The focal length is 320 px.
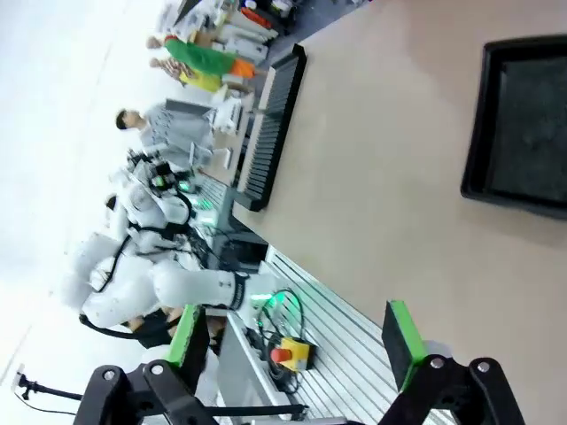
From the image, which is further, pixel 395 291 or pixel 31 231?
pixel 31 231

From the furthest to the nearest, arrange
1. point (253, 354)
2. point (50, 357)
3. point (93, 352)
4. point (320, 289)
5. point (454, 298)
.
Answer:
1. point (93, 352)
2. point (50, 357)
3. point (253, 354)
4. point (320, 289)
5. point (454, 298)

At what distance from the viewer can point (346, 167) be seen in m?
0.558

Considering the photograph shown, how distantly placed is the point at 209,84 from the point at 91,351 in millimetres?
4076

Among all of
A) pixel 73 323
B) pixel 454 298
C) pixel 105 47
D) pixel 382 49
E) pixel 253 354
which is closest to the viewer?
pixel 454 298

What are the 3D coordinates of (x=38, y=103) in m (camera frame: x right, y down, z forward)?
(-3.927, -1.863, 3.729)

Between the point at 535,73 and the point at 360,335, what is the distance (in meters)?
0.590

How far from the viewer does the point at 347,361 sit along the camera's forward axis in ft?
2.178

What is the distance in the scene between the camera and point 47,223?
432.0cm

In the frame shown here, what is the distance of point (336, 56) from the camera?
661 mm

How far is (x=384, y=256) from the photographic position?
0.430 m

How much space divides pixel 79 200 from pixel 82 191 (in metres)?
0.164

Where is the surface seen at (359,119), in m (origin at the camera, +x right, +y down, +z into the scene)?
(0.135, -0.183, 0.547)

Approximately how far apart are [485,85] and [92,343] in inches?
169.34

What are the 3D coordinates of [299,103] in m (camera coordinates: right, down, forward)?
(0.038, -0.310, 0.807)

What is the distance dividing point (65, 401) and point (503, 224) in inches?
138.73

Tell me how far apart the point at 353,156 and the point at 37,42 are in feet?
18.610

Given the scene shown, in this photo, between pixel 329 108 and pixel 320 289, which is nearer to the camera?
pixel 329 108

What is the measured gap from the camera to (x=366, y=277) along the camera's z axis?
17.92 inches

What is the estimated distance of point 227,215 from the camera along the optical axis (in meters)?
2.076

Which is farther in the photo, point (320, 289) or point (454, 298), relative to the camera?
point (320, 289)

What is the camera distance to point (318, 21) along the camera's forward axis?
306.9cm

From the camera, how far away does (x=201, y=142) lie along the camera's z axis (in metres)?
2.855
